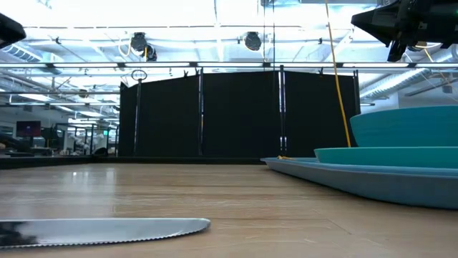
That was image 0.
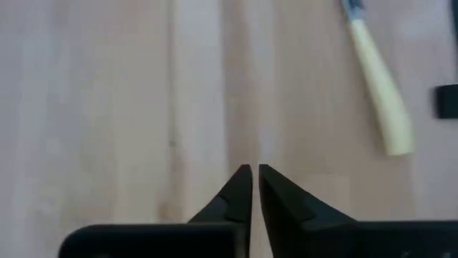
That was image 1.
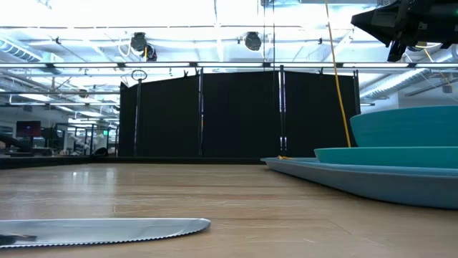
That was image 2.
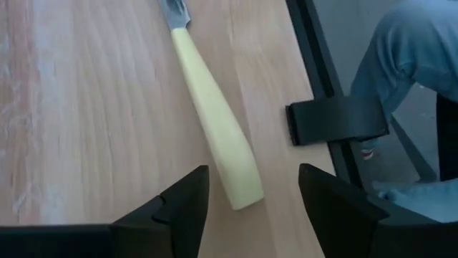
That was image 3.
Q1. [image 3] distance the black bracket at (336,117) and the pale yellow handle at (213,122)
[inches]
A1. 2.8 in.

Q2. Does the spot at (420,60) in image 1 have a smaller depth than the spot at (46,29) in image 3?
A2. No.

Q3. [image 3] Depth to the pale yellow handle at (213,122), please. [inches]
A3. 5.1 in.

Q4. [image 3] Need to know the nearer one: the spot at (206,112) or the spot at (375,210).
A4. The spot at (375,210).

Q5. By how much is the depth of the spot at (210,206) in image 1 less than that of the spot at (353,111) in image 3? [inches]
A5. 2.7 in.

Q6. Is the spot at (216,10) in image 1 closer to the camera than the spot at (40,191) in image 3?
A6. No.

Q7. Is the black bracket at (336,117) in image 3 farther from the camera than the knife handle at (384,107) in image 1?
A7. No.

